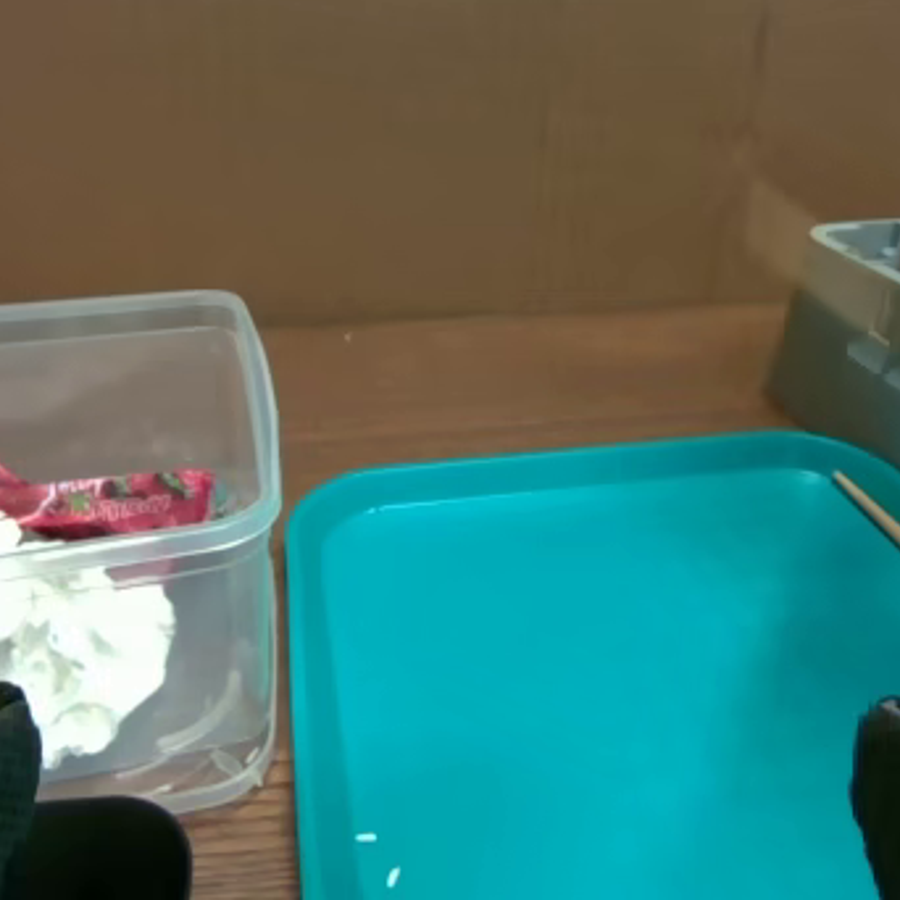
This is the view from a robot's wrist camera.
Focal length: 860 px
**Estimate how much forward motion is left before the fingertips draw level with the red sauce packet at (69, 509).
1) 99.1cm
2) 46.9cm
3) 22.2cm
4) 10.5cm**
3) 22.2cm

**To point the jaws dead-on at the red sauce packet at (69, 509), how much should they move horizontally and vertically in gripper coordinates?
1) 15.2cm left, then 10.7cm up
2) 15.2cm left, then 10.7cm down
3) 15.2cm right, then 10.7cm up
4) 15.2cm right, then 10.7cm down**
2) 15.2cm left, then 10.7cm down

